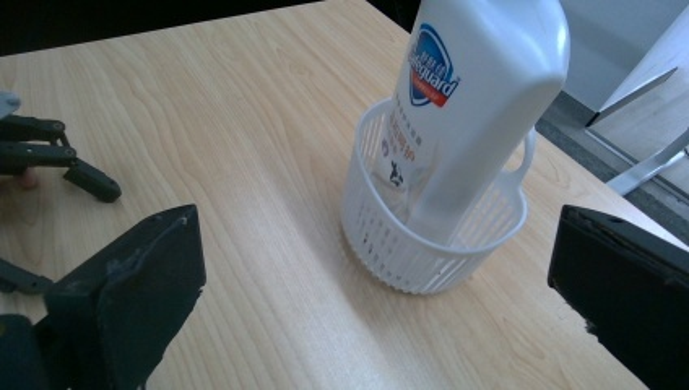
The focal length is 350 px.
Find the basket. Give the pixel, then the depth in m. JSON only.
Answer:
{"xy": [421, 251], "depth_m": 0.207}

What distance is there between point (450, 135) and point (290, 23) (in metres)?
0.430

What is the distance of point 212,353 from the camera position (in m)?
0.237

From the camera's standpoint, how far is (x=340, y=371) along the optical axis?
0.784 feet

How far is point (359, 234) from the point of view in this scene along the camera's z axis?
0.261 m

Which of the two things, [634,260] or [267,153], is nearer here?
[634,260]

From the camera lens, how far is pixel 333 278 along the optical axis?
279 mm

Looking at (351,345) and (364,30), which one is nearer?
(351,345)

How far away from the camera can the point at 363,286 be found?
0.278m

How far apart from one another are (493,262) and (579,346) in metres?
0.085

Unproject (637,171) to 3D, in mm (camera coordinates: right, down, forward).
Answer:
(1060, -83, 1264)

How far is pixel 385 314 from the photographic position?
266 millimetres

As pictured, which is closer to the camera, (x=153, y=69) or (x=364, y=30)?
(x=153, y=69)

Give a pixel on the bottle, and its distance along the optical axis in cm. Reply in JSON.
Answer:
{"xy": [475, 98], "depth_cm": 15.4}

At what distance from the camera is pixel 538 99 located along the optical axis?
0.143 m

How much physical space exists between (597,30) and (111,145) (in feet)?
5.286

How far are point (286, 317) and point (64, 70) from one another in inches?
15.22

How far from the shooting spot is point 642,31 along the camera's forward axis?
1212mm

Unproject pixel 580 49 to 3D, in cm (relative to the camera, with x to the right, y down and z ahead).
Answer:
(92.5, -56.6, 136.7)
